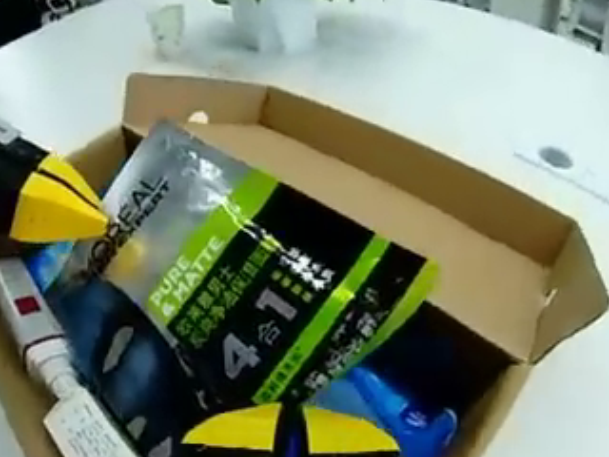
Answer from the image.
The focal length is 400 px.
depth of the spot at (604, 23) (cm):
189.9
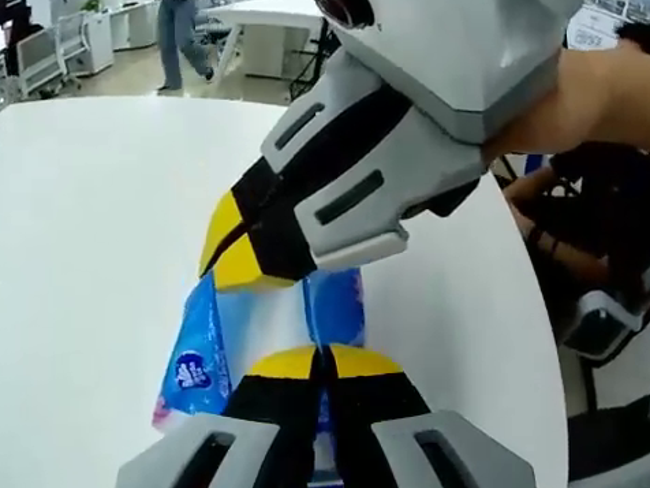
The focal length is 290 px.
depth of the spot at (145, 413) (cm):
13.2
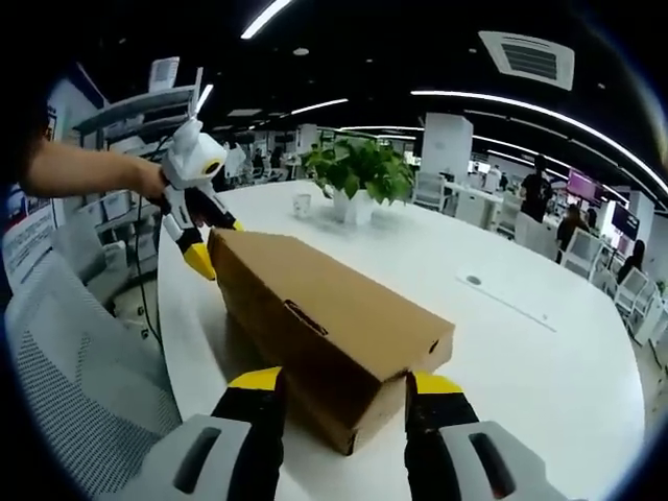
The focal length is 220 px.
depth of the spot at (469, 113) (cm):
367.7
